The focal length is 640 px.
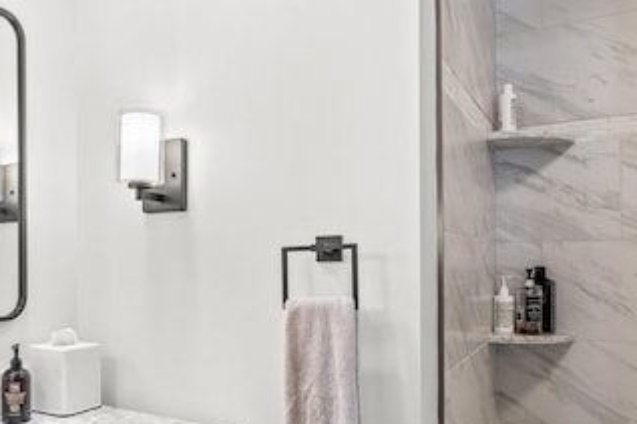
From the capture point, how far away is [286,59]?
1.57 m

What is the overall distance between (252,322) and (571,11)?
1577 millimetres

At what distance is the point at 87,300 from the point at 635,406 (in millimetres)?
1758

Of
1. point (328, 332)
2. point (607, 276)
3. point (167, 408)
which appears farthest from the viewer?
point (607, 276)

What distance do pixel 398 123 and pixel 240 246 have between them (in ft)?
1.56

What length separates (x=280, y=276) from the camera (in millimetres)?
1544

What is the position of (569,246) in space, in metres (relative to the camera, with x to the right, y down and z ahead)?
(0.81, 0.12, 2.30)

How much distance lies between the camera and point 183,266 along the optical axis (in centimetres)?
165

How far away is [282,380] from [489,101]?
1267mm

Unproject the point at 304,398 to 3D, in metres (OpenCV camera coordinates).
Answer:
(-0.03, 0.41, 1.38)

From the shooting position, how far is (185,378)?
5.32 ft

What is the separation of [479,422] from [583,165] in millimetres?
919

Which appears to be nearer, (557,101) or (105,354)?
(105,354)

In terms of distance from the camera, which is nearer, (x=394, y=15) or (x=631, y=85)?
(x=394, y=15)

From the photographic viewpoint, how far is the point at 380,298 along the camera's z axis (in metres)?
1.44

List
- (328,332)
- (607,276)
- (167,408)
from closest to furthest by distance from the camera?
(328,332) < (167,408) < (607,276)

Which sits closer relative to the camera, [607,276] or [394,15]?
[394,15]

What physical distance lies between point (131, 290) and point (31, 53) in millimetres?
725

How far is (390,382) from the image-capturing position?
56.3 inches

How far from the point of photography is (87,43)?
1852 millimetres

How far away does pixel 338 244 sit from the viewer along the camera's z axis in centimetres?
148

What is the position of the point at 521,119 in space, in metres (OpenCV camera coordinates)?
(0.68, -0.31, 2.41)

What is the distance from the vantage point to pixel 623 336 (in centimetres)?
223
